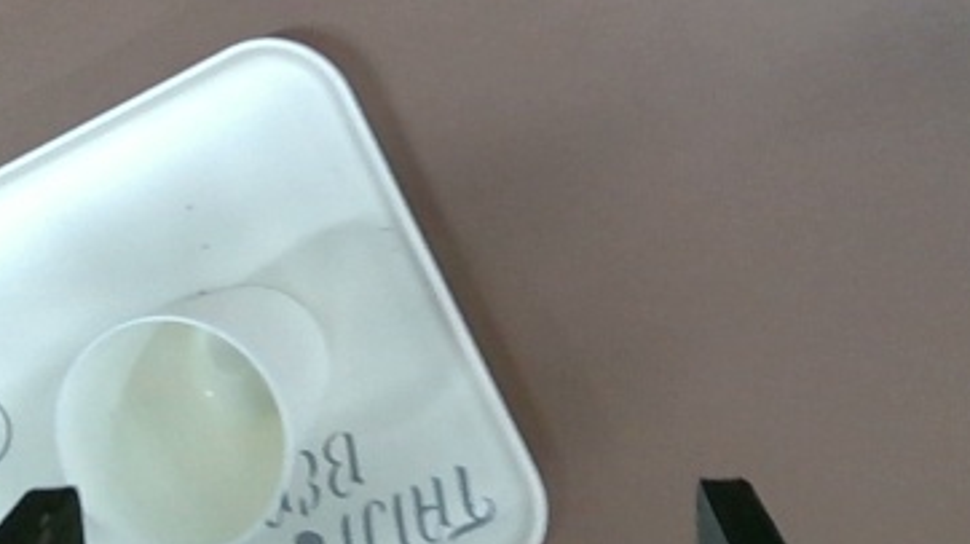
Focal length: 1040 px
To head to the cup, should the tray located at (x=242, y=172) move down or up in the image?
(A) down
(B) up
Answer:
A
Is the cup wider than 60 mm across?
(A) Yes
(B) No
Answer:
A
